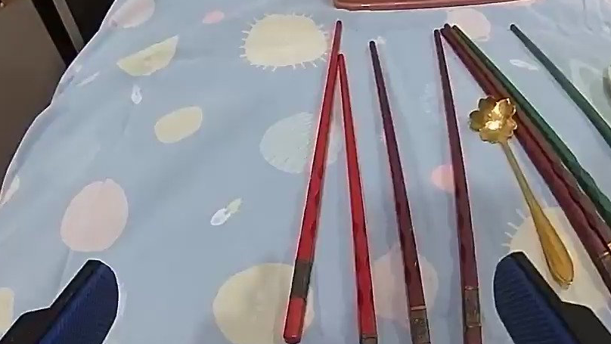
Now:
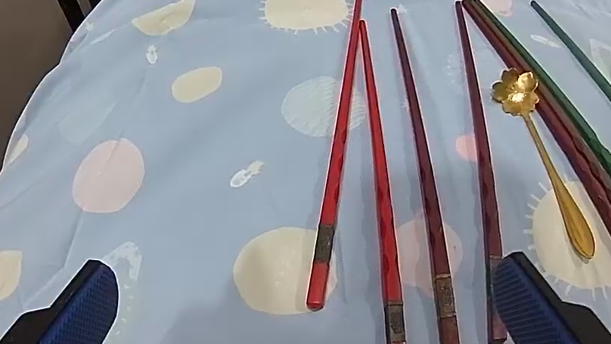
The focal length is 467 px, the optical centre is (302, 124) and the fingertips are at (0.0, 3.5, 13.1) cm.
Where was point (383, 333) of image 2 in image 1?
out of view
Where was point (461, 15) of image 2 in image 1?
[439, 43]
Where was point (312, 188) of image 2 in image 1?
[289, 225]
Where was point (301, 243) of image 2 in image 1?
[279, 278]
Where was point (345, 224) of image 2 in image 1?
[321, 260]
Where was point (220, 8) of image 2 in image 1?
[201, 47]
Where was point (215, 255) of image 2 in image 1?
[196, 290]
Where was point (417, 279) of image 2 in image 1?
[392, 311]
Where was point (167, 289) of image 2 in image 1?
[151, 323]
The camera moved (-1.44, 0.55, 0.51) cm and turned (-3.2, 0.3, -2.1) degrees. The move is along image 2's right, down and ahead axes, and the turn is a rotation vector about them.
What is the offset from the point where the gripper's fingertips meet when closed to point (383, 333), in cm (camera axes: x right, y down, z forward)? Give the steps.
Match in image 1: out of view, so can't triangulate
Depth ≈ 17.6 cm
Right of the camera ≈ 3.4 cm
Down from the camera ≈ 8.6 cm
Offset = (right, down, depth) - fingertips = (3.4, 8.6, 17.6) - (0.0, 3.5, 13.1) = (3.4, 5.1, 4.5) cm
If I closed now, would that point be between the fingertips? no
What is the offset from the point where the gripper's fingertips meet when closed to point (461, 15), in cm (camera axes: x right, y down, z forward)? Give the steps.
Match in image 1: (439, 43)
Lens distortion: too large to triangulate
Depth ≈ 30.9 cm
Right of the camera ≈ 11.2 cm
Down from the camera ≈ -7.6 cm
Offset = (right, down, depth) - fingertips = (11.2, -7.6, 30.9) - (0.0, 3.5, 13.1) = (11.2, -11.1, 17.8) cm
If I closed now, would that point be between the fingertips? no
